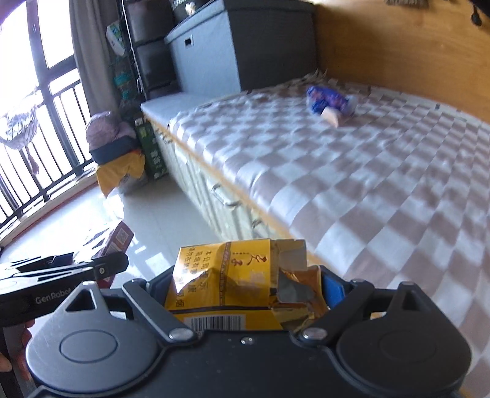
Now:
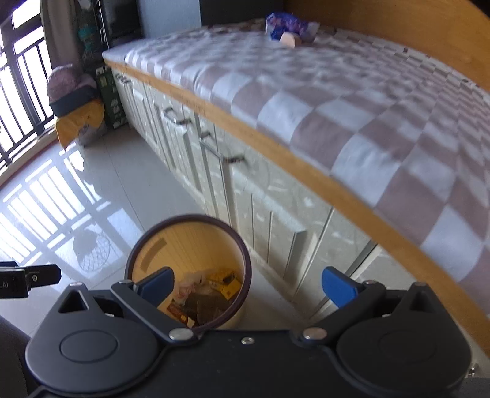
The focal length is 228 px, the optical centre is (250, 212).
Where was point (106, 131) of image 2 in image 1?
[146, 181]
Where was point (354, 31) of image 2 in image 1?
[387, 89]
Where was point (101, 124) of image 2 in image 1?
[142, 175]
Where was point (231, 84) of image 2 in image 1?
[290, 202]
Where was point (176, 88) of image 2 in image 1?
[229, 182]
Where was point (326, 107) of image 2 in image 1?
[375, 240]
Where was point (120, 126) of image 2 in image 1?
[161, 177]
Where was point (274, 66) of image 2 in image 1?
[325, 172]
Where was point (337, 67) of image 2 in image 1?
[382, 161]
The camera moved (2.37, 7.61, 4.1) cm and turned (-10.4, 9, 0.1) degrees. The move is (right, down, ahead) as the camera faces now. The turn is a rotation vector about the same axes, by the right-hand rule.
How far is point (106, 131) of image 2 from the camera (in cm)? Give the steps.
In image 1: (146, 181)
Lens distortion: too large to triangulate
Depth ≈ 121.3 cm
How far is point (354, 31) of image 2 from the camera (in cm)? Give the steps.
In image 1: (387, 89)
Lens distortion: too large to triangulate
Depth ≈ 48.8 cm
